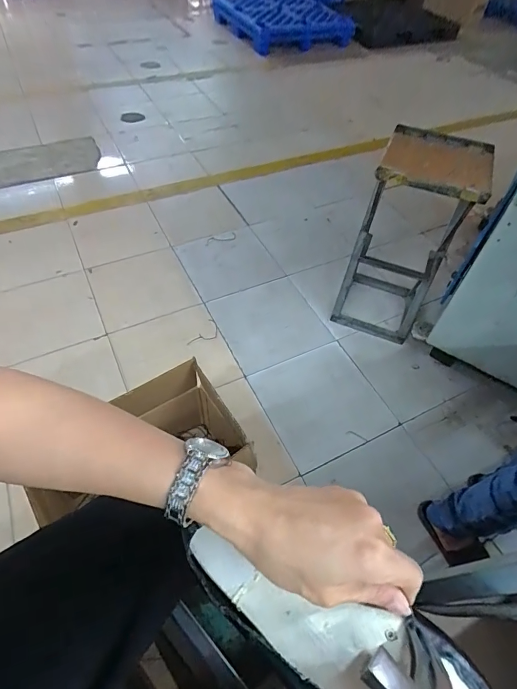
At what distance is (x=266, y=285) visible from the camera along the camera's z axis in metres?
1.71

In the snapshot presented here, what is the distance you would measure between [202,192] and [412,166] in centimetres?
128.2

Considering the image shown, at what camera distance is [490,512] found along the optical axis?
0.83 metres

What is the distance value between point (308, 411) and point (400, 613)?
1109 mm

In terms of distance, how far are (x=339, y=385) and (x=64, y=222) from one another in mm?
1519

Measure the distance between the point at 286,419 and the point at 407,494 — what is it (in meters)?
0.44

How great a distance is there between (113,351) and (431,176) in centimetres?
124.1

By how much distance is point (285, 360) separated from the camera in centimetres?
147.4

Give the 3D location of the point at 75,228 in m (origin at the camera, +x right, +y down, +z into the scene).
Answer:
(-0.885, -0.561, 1.856)

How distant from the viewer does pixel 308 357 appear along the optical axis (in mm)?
1486

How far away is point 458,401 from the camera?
1393mm

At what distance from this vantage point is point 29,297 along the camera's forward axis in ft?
5.42

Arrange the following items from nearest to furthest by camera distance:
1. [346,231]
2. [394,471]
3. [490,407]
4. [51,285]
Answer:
[394,471] → [490,407] → [51,285] → [346,231]

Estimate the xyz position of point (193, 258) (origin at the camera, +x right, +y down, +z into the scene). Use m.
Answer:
(-0.301, -0.401, 1.772)

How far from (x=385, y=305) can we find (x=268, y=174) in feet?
3.46

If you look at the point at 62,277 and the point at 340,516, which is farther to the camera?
the point at 62,277

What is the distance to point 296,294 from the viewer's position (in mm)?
1687

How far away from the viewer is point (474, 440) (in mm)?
1295

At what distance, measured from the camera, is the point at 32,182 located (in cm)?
213.4

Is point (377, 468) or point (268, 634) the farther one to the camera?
point (377, 468)

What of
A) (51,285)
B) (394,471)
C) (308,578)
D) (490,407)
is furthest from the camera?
(51,285)

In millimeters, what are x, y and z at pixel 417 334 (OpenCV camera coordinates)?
(602, -38, 1452)

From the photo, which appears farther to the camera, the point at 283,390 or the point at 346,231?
the point at 346,231
